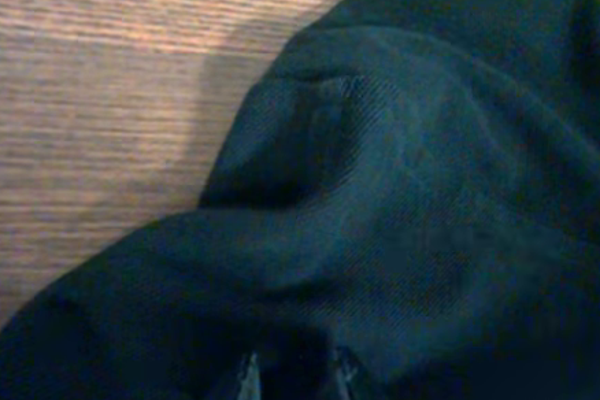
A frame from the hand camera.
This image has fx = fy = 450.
Determine the lateral and vertical displacement of the end effector required to align it with the dark fabric at (463,218) in the gripper frame. Roughly is fine. Use a full sentence.
Answer:
Before approaching the dark fabric at (463,218), the arm must first move 47 millimeters right and 16 millimeters up.
